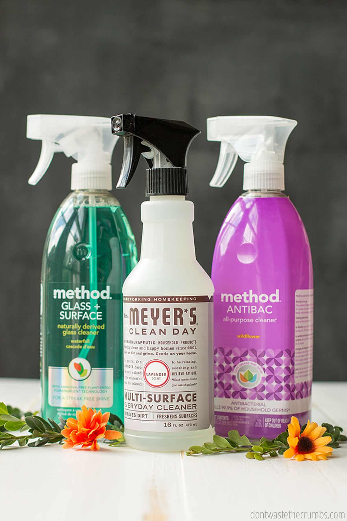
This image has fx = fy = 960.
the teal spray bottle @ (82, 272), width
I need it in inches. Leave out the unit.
3.0
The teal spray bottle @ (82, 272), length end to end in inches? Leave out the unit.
9.8
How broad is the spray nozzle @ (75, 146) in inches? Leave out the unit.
3.1
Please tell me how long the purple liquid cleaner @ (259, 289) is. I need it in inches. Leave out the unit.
10.3
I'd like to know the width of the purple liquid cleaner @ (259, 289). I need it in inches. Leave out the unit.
3.1
